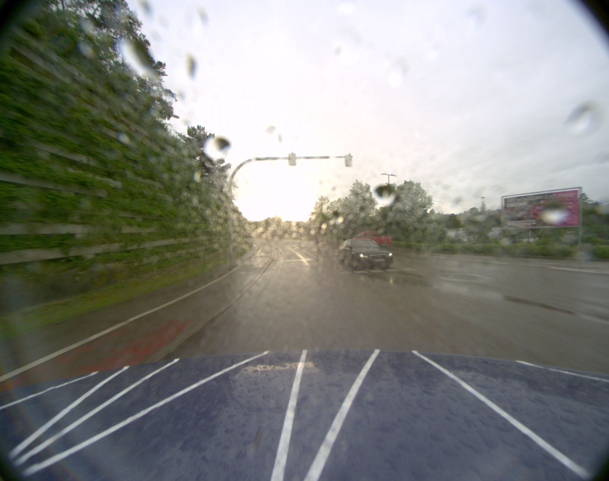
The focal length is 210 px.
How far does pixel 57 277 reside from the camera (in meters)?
5.10

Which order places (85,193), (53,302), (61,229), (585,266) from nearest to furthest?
(53,302)
(61,229)
(85,193)
(585,266)

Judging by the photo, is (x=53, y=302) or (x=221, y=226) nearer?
(x=53, y=302)

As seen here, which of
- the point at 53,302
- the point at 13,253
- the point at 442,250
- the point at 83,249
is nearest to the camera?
the point at 13,253

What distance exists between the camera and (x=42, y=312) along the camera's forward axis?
4649 mm

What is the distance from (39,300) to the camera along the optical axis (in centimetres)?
465

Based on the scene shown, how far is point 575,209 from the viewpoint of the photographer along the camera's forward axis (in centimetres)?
1201

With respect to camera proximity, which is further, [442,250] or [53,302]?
[442,250]

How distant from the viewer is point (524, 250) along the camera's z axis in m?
12.8

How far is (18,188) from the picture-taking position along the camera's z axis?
4.88 m

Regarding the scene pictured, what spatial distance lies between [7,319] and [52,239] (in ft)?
6.77

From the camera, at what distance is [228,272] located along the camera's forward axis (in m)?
10.5

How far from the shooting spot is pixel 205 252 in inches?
544

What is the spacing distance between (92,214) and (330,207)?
40.0 meters

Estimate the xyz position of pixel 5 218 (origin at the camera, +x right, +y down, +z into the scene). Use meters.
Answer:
(-6.31, -0.52, 4.50)

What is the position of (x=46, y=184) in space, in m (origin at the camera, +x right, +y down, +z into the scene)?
(-6.28, -1.42, 5.18)

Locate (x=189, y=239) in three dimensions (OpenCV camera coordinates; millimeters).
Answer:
(-6390, -176, 11787)

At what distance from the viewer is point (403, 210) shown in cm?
2504

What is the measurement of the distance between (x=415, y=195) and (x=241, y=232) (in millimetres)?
22084

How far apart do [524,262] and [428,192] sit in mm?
14314

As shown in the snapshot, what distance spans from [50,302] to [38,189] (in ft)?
9.16

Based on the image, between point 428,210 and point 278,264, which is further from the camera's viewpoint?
point 428,210

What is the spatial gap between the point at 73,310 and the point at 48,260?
137 centimetres
